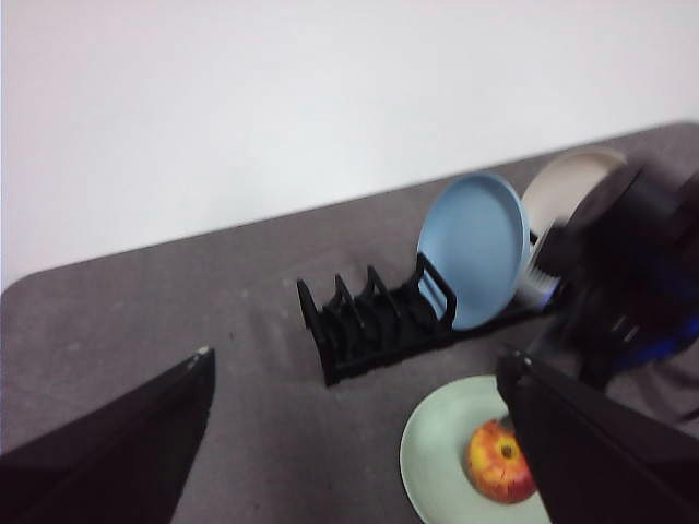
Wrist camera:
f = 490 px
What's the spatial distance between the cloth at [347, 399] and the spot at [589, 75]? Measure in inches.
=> not in view
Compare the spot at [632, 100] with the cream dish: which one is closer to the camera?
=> the cream dish
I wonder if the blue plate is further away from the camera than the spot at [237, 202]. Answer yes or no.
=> no
